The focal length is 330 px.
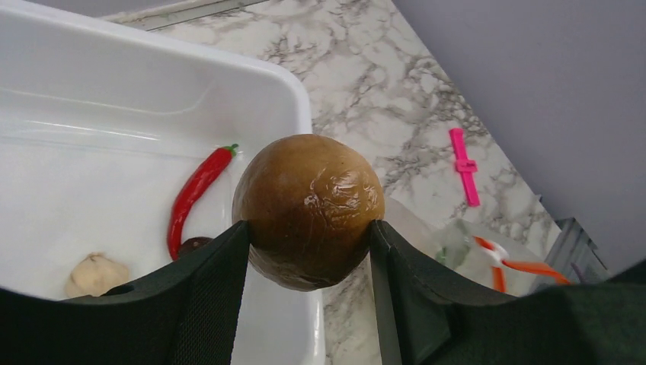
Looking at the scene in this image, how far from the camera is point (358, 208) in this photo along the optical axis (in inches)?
5.56

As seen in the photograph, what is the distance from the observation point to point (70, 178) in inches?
13.99

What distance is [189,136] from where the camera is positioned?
423 millimetres

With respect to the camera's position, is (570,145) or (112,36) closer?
(112,36)

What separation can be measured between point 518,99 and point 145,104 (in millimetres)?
693

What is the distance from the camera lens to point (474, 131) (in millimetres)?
695

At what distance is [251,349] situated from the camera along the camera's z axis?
1.154ft

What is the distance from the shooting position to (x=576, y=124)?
0.639m

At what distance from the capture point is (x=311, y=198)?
0.447ft

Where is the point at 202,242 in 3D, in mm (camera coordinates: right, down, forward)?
(-135, 61, 360)

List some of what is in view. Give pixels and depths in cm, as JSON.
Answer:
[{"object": "brown ball", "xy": [308, 209], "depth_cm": 13.5}]

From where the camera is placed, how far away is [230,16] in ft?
1.711

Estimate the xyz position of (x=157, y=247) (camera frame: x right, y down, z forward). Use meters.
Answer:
(-0.190, 0.068, 0.369)

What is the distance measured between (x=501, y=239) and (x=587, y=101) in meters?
0.305

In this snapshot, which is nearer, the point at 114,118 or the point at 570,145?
the point at 114,118

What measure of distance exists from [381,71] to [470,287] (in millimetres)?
613

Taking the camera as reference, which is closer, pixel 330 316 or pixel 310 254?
pixel 310 254

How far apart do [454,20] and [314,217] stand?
72.3 cm
